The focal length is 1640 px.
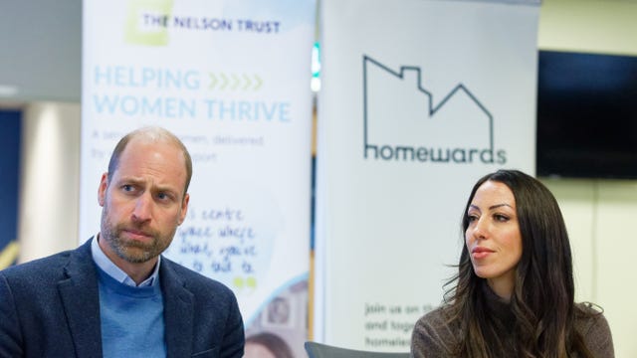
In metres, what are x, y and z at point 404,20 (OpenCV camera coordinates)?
(0.42, -0.78, 8.05)

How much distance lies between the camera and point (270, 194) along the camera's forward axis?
7594 millimetres

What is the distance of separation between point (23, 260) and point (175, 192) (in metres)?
5.59

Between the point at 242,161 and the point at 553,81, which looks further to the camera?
the point at 553,81

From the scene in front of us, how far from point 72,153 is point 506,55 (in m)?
2.60

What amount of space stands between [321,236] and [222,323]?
345cm

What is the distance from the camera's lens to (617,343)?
9.80 metres

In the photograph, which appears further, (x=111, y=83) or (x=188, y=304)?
(x=111, y=83)

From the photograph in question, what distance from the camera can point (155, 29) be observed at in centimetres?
742

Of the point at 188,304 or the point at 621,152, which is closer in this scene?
the point at 188,304

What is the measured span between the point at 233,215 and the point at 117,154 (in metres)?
3.30

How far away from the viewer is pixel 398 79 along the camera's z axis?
315 inches

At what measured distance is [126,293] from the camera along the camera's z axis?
4.17 metres

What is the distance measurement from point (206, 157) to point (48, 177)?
2299mm

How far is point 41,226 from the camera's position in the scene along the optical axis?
942cm

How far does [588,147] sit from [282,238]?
2.79 m

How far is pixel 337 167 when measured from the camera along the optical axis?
783 centimetres

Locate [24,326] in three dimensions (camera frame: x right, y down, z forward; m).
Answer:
(-0.69, 0.34, 3.82)

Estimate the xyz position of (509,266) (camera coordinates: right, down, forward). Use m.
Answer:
(0.55, 0.25, 4.71)

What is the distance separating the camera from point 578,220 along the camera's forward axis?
32.2 feet

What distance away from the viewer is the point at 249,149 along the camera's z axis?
7.56m

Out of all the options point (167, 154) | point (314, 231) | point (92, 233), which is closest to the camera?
point (167, 154)

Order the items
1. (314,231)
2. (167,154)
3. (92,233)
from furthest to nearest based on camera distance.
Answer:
1. (314,231)
2. (92,233)
3. (167,154)
